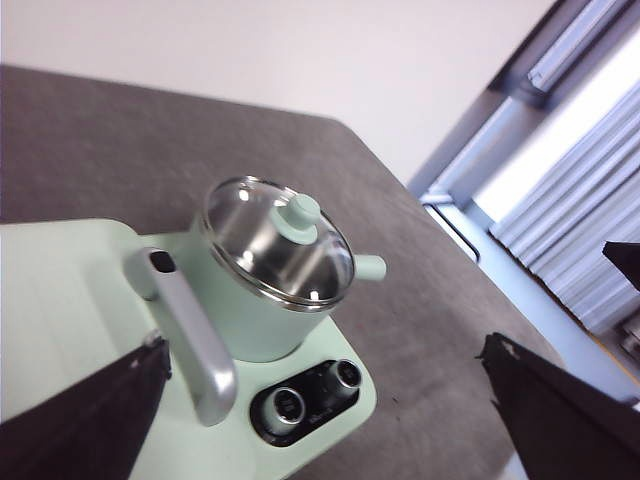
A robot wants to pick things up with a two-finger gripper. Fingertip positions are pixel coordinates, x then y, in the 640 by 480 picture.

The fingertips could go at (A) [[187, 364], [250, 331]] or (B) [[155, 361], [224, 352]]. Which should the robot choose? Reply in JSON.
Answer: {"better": "B", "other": "finger_hits_object"}

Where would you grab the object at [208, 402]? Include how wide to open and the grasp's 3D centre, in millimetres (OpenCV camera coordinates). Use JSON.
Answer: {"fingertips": [[147, 372], [222, 333]], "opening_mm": 68, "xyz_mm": [-101, 81, 332]}

